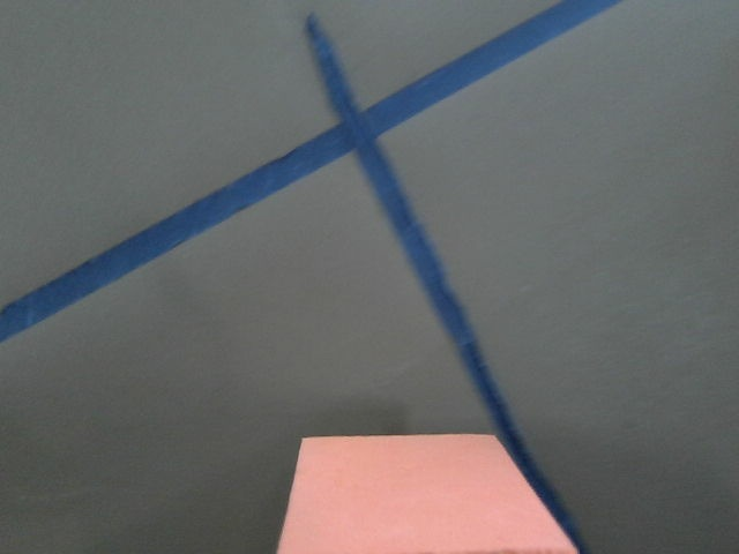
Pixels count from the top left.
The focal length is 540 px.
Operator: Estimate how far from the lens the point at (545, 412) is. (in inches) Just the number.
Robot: 7.9
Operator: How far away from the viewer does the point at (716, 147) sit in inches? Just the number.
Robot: 7.9
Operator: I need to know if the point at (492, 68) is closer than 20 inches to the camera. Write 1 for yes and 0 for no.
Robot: 1
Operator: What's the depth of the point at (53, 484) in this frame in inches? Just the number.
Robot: 7.3
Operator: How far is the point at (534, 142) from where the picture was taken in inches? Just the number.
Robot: 7.7
